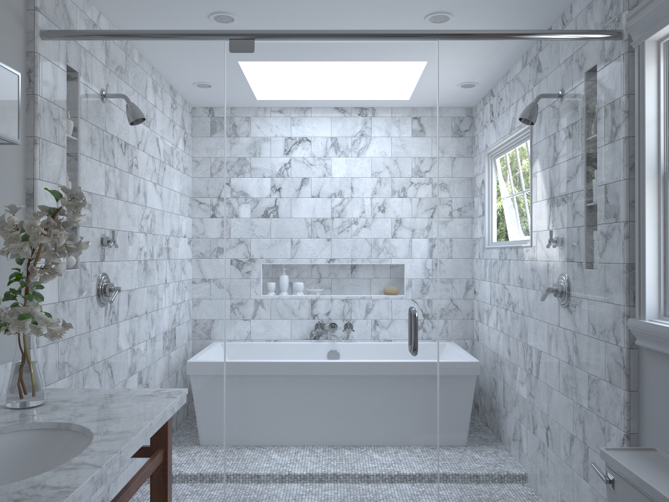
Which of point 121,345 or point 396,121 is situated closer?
point 121,345

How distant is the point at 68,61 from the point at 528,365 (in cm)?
538

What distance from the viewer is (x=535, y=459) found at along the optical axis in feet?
16.0

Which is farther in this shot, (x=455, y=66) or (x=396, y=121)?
(x=396, y=121)

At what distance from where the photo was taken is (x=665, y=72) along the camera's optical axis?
211 cm

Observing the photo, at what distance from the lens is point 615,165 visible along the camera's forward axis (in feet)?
17.6

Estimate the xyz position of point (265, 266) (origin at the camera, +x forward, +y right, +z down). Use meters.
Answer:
(6.58, -0.78, 0.17)

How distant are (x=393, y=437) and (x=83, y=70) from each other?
188 inches

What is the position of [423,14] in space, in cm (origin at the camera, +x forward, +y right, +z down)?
(284, 44, -116)

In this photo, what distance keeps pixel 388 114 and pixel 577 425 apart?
4321 mm

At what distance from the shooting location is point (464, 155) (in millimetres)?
7159

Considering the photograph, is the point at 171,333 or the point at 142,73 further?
the point at 142,73

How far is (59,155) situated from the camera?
5439 millimetres

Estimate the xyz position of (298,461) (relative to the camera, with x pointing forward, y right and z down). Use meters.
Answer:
(4.82, -0.30, 1.75)

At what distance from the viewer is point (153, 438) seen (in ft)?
6.56

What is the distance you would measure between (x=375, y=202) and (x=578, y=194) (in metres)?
2.27

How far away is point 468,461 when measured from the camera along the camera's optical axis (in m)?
4.98

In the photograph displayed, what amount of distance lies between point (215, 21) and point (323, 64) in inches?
184

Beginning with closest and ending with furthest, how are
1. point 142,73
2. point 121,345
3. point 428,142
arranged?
point 121,345 < point 142,73 < point 428,142

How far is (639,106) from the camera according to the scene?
216 centimetres

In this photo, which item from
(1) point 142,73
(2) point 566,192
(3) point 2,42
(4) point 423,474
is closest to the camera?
(3) point 2,42

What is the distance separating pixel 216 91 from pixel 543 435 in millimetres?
5231

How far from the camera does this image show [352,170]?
6.98 metres
